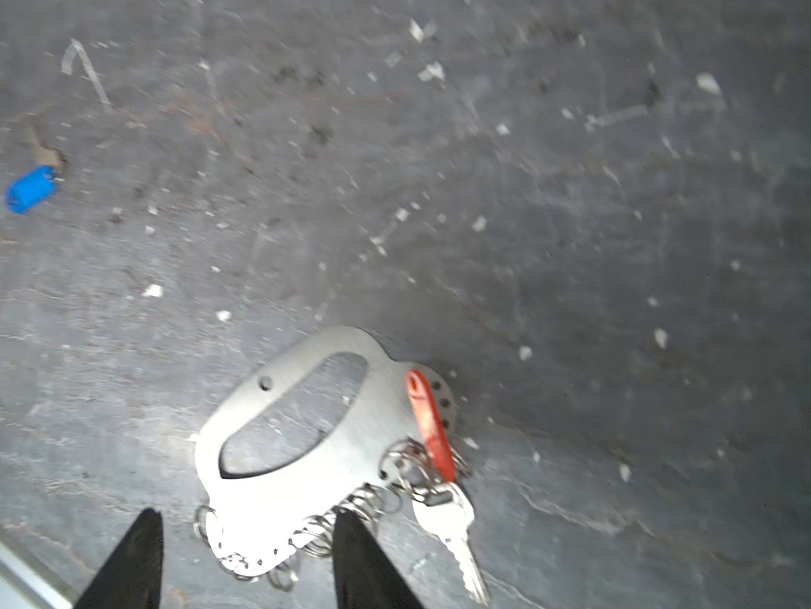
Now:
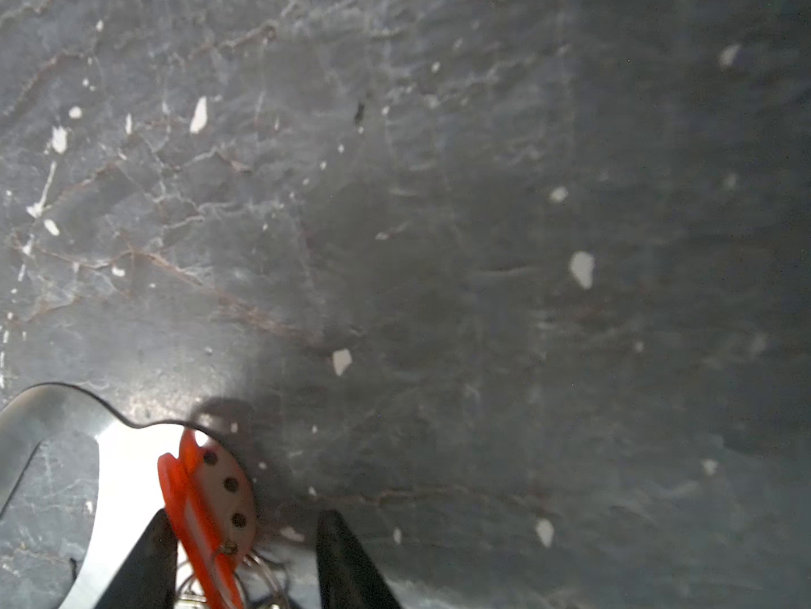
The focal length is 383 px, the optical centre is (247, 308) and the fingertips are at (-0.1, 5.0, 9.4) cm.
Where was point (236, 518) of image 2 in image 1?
[444, 422]
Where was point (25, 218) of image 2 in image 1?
[368, 242]
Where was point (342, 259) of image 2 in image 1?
[537, 303]
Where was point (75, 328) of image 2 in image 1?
[375, 301]
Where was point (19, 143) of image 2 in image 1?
[379, 210]
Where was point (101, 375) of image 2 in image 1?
[382, 328]
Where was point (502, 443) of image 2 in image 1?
[607, 416]
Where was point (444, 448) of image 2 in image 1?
[574, 412]
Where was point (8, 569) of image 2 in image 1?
[272, 428]
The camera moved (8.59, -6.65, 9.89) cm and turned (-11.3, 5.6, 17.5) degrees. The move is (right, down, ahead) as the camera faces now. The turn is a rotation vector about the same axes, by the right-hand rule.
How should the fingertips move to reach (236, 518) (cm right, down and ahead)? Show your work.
In image 1: (444, 422)
Lens distortion: small
Corrected for the turn = (444, 422) rotated by (11.3, -5.6, -17.5) degrees = (407, 287)
Shift in y = 287 - 518 = -231 px
Pixels from centre = 287 - 308 = -21 px
Depth = (focal length * move down - pixels from centre * move ahead) / shift = (383 * (-6.65) - (-21) * 9.89) / (-231) = (-2546.95 - (-207.69)) / (-231) = -2339.26 / (-231) = 10.1 cm
Right of the camera ~ -0.3 cm
Down from the camera ~ 5.2 cm
From the fingertips = (right, down, depth) - fingertips = (-0.3, 5.2, 10.1) - (-0.1, 5.0, 9.4) = (-0.2, 0.2, 0.7) cm
Would the fingertips close on that exact spot? maybe
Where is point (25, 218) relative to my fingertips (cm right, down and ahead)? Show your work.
In image 1: (368, 242)
Lens distortion: small
Corrected for the turn = (368, 242) rotated by (11.3, -5.6, -17.5) degrees = (297, 134)
Shift in x = 297 - 25 = 272 px
Pixels from centre = 297 - 247 = 50 px
Depth = (focal length * move right - pixels from centre * move ahead) / shift = (383 * 8.59 - 50 * 9.89) / 272 = (3289.97 - 494.5) / 272 = 2795.47 / 272 = 10.3 cm
Right of the camera = (x - centre x) * depth / focal length = (25 - 247) * 10.3 / 383 = -6.0 cm
Down from the camera = (y - centre y) * depth / focal length = (218 - 308) * 10.3 / 383 = -2.4 cm
From the fingertips = (right, down, depth) - fingertips = (-6.0, -2.4, 10.3) - (-0.1, 5.0, 9.4) = (-5.9, -7.4, 0.9) cm
Would the fingertips close on that exact spot? no
